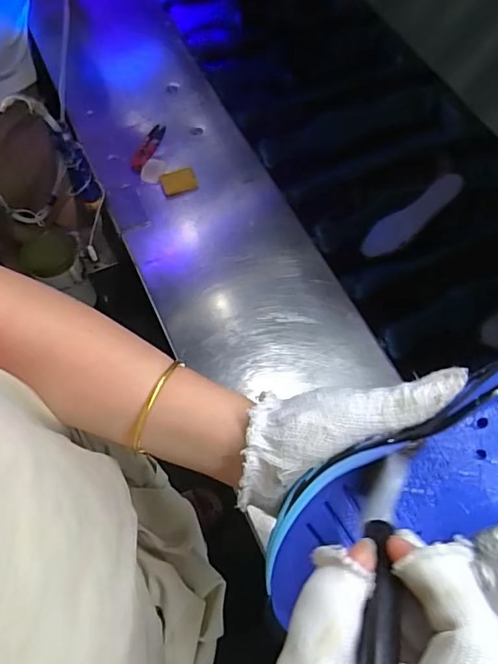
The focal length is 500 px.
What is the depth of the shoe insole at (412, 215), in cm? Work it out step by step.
Edges: (362, 254), (463, 180)
Actual size parallel to the image plane ≈ 18.2 cm
Size in the image = √((463 − 362)² + (254 − 180)²) = 125 px
Distance = focal length × actual size ÷ size in the image = 500 × 18.2 ÷ 125 = 72.8 cm
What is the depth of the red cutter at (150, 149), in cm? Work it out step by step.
Edges: (164, 125), (133, 171)
Actual size parallel to the image plane ≈ 8.4 cm
Size in the image = √((164 − 133)² + (171 − 125)²) = 55 px
Distance = focal length × actual size ÷ size in the image = 500 × 8.4 ÷ 55 = 76.4 cm
